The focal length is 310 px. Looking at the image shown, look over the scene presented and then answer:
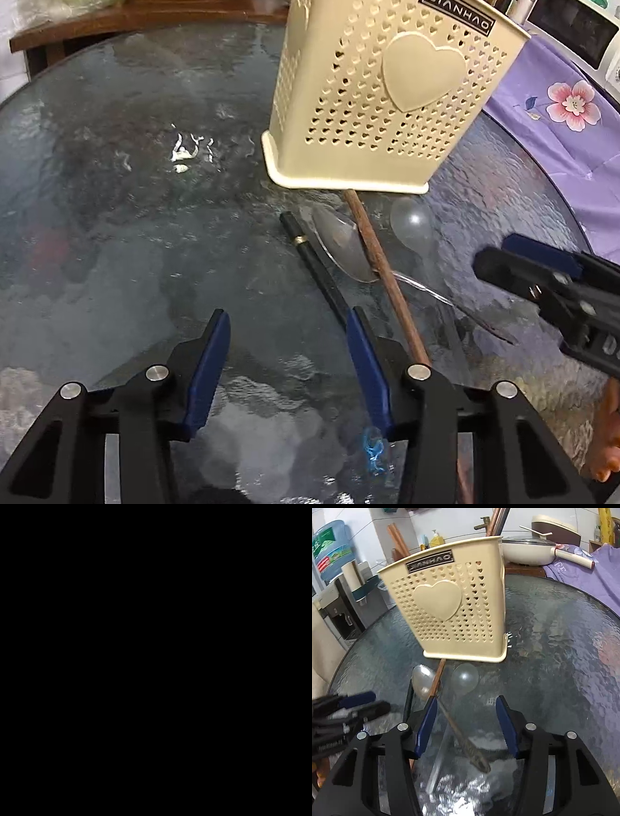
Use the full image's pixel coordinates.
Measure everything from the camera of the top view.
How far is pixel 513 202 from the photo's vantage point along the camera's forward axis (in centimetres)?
29.2

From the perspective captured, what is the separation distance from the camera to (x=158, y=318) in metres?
0.131

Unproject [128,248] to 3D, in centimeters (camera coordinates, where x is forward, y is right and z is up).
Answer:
(14.6, -9.8, 0.1)

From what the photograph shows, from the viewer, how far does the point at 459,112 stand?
17.1 cm

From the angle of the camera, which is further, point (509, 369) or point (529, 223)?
point (529, 223)

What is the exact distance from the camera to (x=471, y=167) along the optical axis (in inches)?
11.89

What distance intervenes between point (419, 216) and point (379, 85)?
0.361 feet

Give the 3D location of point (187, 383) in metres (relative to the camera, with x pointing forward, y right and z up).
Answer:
(0.074, -0.033, -0.036)

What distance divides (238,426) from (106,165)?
18.3cm

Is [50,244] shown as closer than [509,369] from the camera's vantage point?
Yes

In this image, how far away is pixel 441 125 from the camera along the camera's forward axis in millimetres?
178

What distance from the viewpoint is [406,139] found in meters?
0.185

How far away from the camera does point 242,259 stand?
16.3 cm

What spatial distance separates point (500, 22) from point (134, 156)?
251mm

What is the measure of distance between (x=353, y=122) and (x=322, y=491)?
0.635 feet

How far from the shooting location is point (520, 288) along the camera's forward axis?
0.386ft

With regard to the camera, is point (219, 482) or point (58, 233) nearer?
point (219, 482)

